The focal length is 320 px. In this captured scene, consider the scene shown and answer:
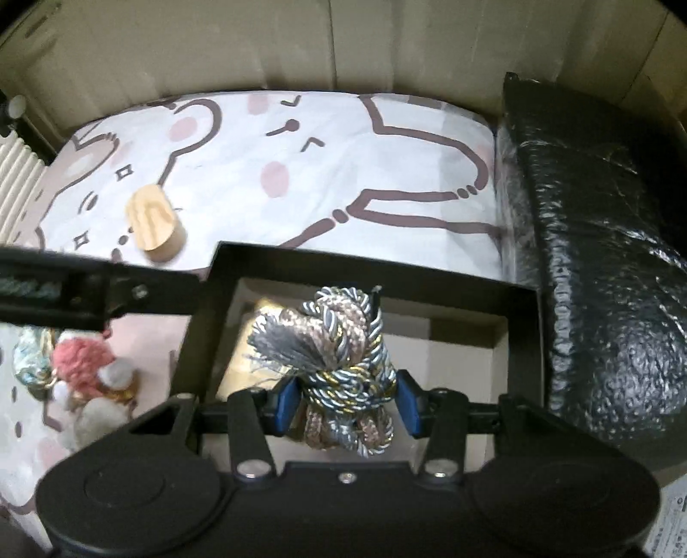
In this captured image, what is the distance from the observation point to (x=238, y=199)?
0.28 metres

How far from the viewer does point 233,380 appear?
0.19 meters

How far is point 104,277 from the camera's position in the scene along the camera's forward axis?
0.07 meters

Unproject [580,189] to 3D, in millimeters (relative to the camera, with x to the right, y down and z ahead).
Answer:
(169, -78, 179)

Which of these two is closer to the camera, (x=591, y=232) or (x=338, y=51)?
(x=591, y=232)

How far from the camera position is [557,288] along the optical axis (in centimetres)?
16.4

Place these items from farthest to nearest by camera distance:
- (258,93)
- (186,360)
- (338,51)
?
1. (258,93)
2. (338,51)
3. (186,360)

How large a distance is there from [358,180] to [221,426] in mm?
248

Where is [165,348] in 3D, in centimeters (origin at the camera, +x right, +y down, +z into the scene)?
(-14.8, 4.1, 22.3)

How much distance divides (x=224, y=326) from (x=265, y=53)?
0.33m

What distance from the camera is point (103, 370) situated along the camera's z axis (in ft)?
0.62

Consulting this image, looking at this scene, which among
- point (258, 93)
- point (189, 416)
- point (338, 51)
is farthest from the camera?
point (258, 93)

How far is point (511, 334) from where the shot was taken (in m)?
0.20

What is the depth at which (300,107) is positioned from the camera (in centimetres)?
31.8

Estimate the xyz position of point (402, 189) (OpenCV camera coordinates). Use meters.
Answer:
(0.048, -0.097, 0.276)

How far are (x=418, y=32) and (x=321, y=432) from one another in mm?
361

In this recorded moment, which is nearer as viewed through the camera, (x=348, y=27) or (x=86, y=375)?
(x=86, y=375)

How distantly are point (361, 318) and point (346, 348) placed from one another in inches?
0.57

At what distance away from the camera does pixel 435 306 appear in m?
0.21

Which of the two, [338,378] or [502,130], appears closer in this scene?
[338,378]

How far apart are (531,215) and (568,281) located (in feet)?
0.19

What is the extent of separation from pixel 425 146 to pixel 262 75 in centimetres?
23.2

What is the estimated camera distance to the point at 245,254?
18.7 centimetres
